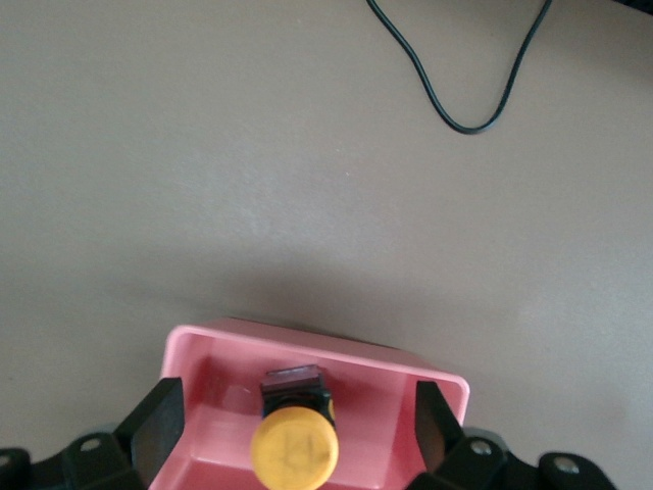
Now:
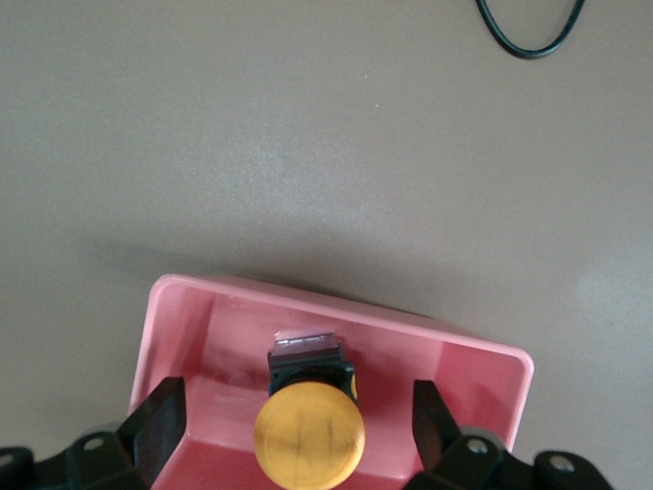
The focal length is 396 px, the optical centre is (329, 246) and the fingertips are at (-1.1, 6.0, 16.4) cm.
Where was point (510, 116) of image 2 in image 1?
[457, 180]
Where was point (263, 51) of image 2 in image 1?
[252, 131]
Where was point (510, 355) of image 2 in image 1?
[452, 381]
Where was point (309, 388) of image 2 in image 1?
[294, 412]
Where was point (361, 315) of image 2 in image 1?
[338, 353]
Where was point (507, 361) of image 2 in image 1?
[450, 386]
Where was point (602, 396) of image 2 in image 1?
[543, 411]
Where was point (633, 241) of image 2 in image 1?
[562, 280]
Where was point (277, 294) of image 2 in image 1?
[269, 338]
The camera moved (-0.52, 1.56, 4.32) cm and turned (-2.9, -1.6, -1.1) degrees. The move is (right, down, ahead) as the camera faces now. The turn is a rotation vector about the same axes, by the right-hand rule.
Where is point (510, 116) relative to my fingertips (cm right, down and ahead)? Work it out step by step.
Match in image 1: (457, 180)
Lens distortion: small
With the camera's turn undone = (457, 180) rotated by (2.9, 1.6, 1.1) degrees = (472, 161)
Parallax in y = 161 − 116 = 45 px
Pixels from centre = 161 − 246 = -85 px
Depth = (focal length × move down − pixels from centre × move ahead) / parallax = (396 × 1.56 − (-85) × 4.32) / 45 = (617.76 − (-367.2)) / 45 = 984.96 / 45 = 21.9 cm
Right of the camera = (x − centre x) × depth / focal length = (510 − 329) × 21.9 / 396 = 10.0 cm
Down from the camera = (y − centre y) × depth / focal length = (116 − 246) × 21.9 / 396 = -7.2 cm
From the fingertips = (right, down, depth) − fingertips = (10.0, -7.2, 21.9) − (-1.1, 6.0, 16.4) = (11.1, -13.2, 5.5) cm
If I closed now, would that point be between the fingertips? no
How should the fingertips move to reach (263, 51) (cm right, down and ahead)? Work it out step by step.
Match in image 1: (252, 131)
Lens distortion: small
With the camera's turn undone = (252, 131) rotated by (2.9, 1.6, 1.1) degrees = (265, 108)
Parallax in y = 108 − 51 = 57 px
Pixels from centre = 108 − 246 = -138 px
Depth = (focal length × move down − pixels from centre × move ahead) / parallax = (396 × 1.56 − (-138) × 4.32) / 57 = (617.76 − (-596.16)) / 57 = 1213.92 / 57 = 21.3 cm
Right of the camera = (x − centre x) × depth / focal length = (263 − 329) × 21.3 / 396 = -3.5 cm
Down from the camera = (y − centre y) × depth / focal length = (51 − 246) × 21.3 / 396 = -10.5 cm
From the fingertips = (right, down, depth) − fingertips = (-3.5, -10.5, 21.3) − (-1.1, 6.0, 16.4) = (-2.4, -16.5, 4.9) cm
If I closed now, would that point be between the fingertips? no
